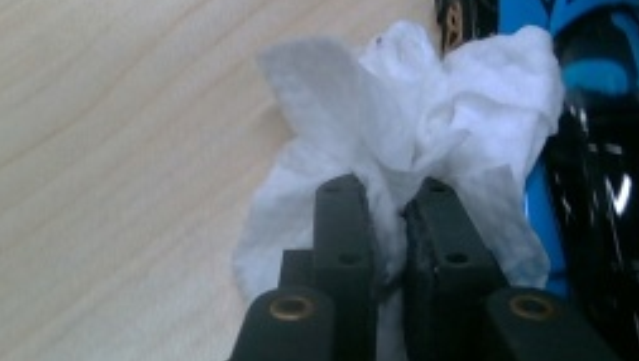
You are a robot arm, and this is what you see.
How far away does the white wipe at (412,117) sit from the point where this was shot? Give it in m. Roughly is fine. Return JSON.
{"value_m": 0.09}

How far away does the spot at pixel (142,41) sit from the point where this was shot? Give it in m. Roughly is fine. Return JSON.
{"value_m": 0.13}

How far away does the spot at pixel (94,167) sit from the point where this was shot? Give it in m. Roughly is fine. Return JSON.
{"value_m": 0.12}

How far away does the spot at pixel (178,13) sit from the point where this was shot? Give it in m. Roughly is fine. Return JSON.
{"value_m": 0.14}

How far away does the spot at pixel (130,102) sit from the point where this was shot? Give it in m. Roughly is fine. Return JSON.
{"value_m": 0.13}

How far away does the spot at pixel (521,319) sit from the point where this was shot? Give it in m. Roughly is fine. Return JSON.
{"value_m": 0.06}

